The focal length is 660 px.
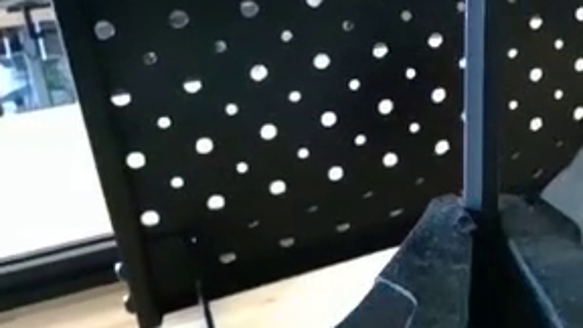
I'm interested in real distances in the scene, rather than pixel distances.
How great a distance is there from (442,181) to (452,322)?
0.792ft

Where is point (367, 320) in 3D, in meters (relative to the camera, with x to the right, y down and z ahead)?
(0.008, 0.016, 0.066)

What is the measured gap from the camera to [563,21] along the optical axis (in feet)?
0.931

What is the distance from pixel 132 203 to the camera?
0.268m

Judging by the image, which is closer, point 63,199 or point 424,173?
point 424,173

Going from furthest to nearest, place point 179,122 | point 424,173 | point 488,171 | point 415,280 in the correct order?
point 424,173 > point 179,122 > point 488,171 > point 415,280

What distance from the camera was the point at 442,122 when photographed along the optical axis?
11.36 inches

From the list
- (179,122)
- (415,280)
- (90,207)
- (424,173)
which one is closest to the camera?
(415,280)

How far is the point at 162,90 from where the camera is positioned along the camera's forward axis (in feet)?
0.842

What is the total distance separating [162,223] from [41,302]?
4.47 inches

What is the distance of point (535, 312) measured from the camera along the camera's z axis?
0.231ft

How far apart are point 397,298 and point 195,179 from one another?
0.208 m

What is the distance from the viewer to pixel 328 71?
0.880 feet

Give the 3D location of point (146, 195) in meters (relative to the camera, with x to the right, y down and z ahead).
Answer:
(-0.054, 0.011, 0.270)

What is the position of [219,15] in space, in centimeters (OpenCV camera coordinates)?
(-2.6, -5.5, 25.0)

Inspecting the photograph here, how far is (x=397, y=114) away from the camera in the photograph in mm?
282

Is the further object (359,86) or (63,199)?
(63,199)

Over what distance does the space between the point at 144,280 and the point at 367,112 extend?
109 millimetres

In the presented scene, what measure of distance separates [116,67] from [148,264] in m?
0.078

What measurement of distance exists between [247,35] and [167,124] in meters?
0.046

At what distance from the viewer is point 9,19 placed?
111.54 inches

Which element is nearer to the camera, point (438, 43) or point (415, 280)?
point (415, 280)

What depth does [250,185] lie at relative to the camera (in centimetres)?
27.8
